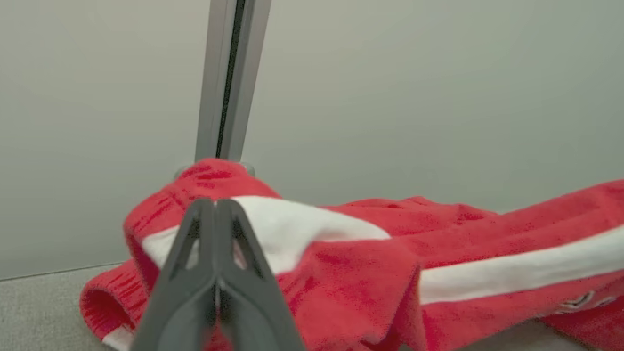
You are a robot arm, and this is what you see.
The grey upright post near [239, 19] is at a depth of 48.8 centimetres.
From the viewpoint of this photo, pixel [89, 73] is 42.5 centimetres away.
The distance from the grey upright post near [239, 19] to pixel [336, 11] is 11.2 centimetres.
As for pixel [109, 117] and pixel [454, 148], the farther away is pixel [454, 148].
